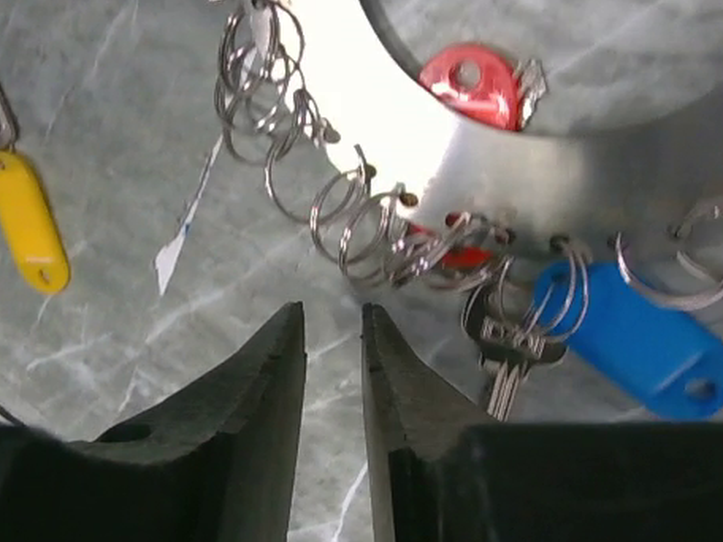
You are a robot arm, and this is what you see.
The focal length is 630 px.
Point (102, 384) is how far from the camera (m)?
Roughly 0.22 meters.
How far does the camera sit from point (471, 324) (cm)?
The camera is 15 centimeters from point (471, 324).
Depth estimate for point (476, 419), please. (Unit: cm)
About 8 centimeters.
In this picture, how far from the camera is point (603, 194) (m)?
I'd estimate 0.13 meters.
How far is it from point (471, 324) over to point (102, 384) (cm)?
Just about 14 centimeters.
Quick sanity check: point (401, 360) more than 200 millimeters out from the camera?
Nope
